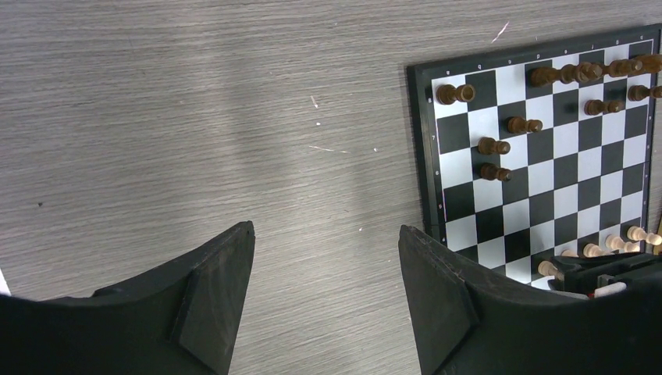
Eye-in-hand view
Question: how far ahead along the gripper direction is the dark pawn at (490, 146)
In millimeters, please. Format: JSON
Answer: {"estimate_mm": 136}

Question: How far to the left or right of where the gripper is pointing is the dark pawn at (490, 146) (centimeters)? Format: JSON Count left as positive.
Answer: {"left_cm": -14.4}

